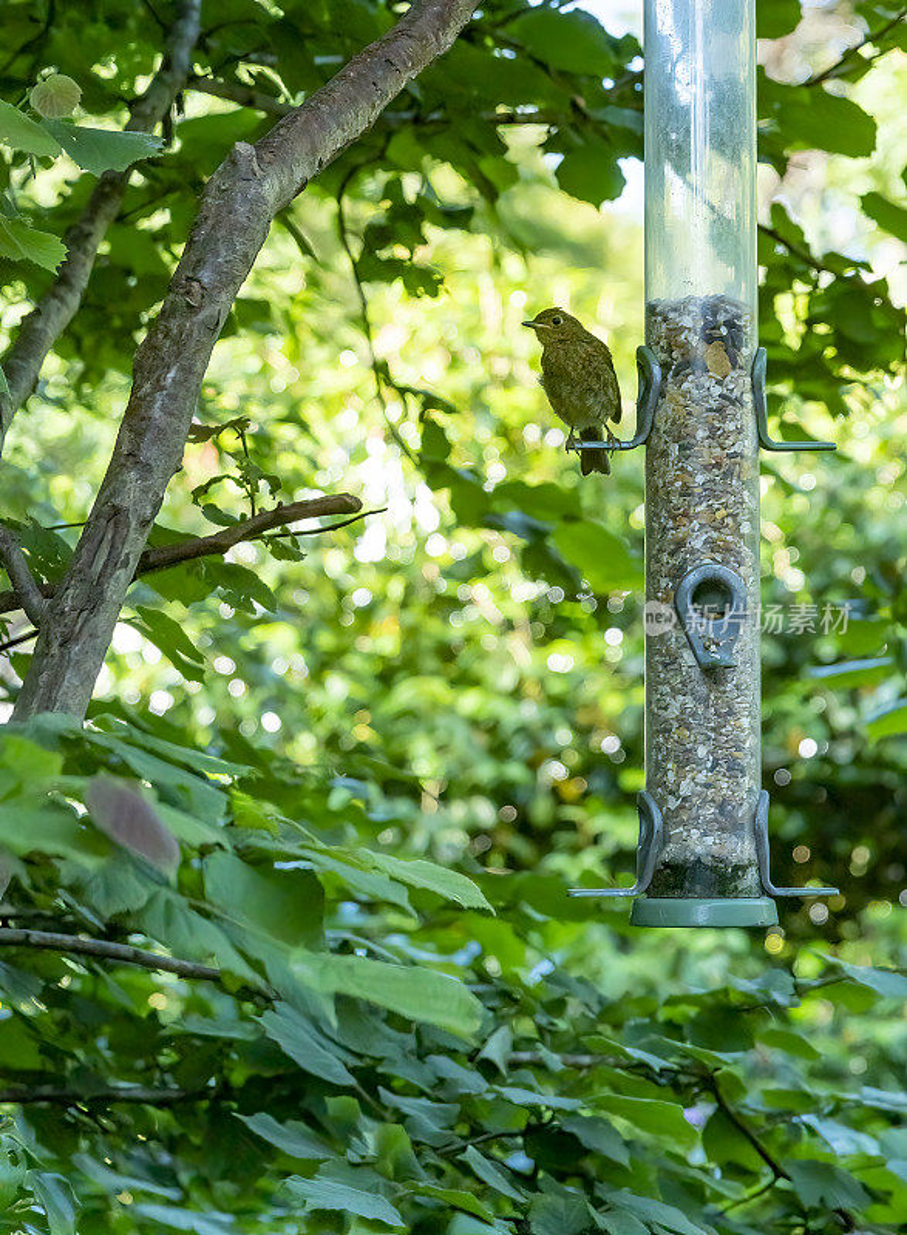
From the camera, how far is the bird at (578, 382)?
It's roughly 1.54 m from the lens.
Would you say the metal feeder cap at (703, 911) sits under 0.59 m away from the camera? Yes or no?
No.
